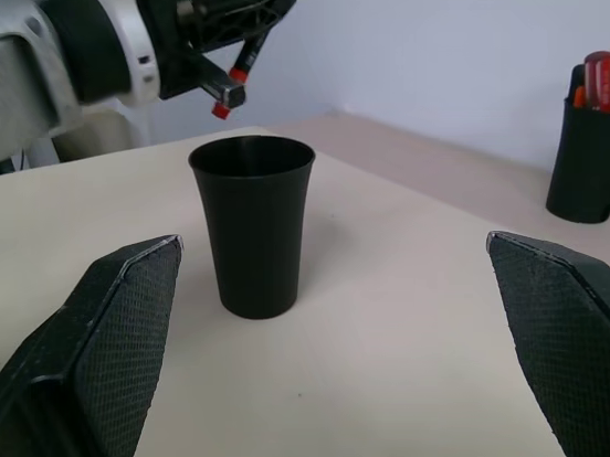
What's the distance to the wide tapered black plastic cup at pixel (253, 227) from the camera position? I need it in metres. 0.268 metres.
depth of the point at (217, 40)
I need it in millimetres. 214 millimetres.
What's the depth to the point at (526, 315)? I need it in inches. 3.4 inches.
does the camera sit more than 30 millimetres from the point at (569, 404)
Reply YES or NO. YES.
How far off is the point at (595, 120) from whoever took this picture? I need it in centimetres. 41.4 centimetres.
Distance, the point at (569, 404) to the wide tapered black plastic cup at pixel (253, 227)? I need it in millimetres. 211 millimetres.
